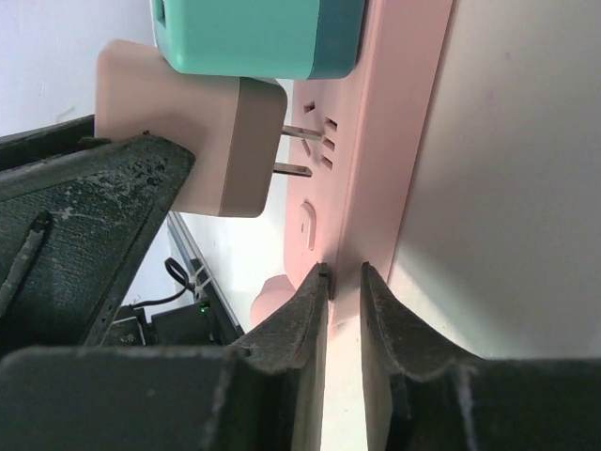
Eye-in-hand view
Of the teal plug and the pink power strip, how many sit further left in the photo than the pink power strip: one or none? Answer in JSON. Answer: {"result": "one"}
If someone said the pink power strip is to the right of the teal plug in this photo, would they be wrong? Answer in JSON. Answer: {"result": "no"}
